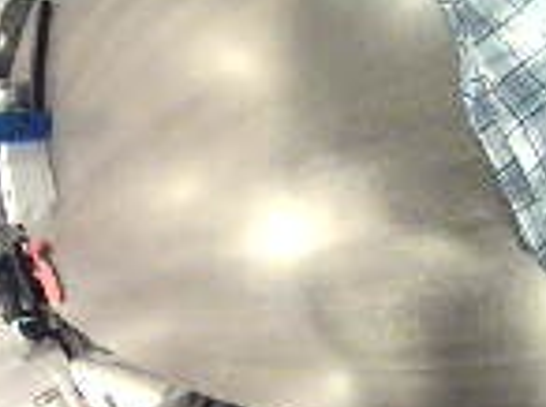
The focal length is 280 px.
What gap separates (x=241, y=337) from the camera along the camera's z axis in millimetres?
316

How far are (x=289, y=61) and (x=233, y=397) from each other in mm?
429

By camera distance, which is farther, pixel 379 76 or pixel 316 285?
pixel 316 285

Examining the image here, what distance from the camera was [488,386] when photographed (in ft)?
0.575

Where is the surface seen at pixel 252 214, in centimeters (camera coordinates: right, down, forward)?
(-2.1, 1.1, 28.2)

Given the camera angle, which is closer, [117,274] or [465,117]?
[465,117]

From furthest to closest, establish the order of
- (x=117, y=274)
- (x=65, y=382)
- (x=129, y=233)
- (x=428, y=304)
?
(x=65, y=382), (x=117, y=274), (x=129, y=233), (x=428, y=304)

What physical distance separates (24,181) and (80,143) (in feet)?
0.684

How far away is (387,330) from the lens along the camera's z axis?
22.3 cm

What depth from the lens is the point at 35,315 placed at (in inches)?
115.81

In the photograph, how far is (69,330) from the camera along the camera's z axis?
2883 mm

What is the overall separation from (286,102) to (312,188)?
8.1cm

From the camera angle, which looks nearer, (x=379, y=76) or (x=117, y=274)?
(x=379, y=76)

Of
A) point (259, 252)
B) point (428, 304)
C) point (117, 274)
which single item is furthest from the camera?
point (117, 274)

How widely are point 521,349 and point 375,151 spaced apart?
20.9 centimetres

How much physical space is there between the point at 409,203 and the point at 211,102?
0.219 metres

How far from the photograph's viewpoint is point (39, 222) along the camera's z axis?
708 mm

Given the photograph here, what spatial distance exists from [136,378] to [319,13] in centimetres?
194.5

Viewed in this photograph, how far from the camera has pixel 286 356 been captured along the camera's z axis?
28.4cm

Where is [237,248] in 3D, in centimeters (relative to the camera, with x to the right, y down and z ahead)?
(-3.9, 4.8, 29.8)

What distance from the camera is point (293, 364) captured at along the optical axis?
28.0 centimetres

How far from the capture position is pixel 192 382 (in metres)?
0.392

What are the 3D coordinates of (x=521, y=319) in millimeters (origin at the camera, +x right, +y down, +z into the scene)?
(198, 86, 161)
